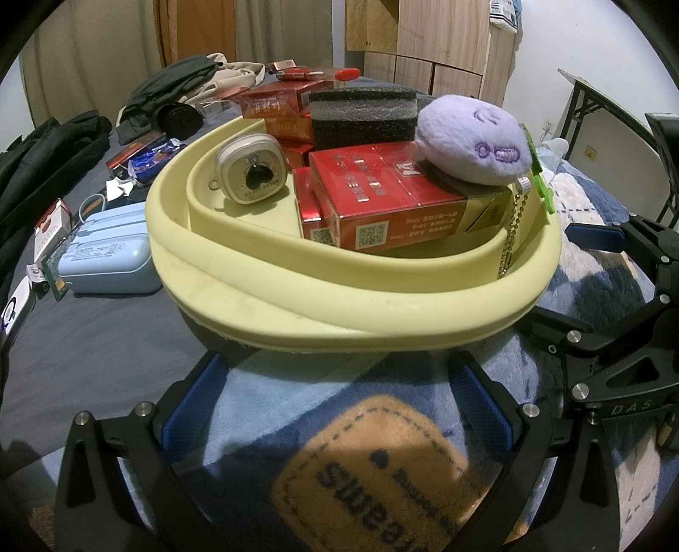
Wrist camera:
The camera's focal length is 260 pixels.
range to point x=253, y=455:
0.072m.
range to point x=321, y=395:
0.087m.
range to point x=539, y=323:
0.088m.
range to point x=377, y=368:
0.094m.
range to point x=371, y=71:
1.466m.
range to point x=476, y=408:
0.074m.
